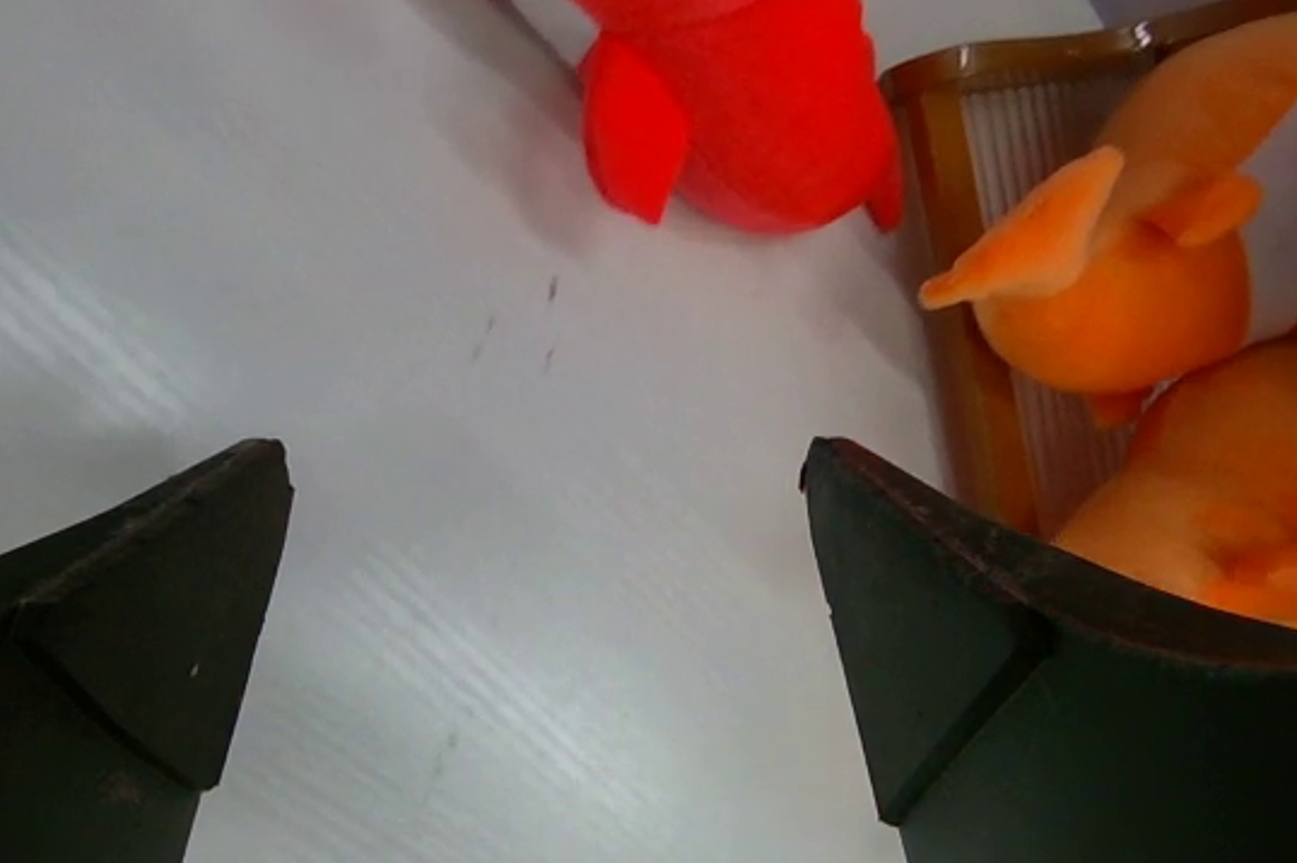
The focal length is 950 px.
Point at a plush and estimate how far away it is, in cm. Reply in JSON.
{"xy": [1184, 244], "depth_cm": 28.1}
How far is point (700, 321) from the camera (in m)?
0.30
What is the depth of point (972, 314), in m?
0.33
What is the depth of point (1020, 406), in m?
0.34
